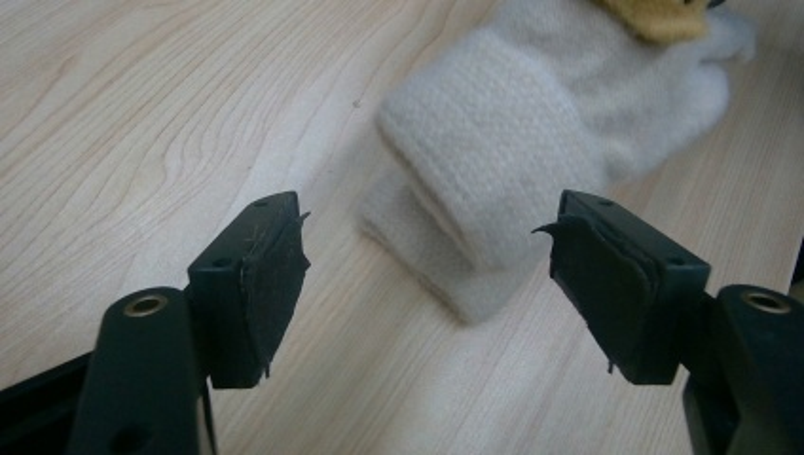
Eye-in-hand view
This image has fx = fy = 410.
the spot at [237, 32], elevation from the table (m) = 0.00
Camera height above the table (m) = 0.18
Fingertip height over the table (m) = 0.08
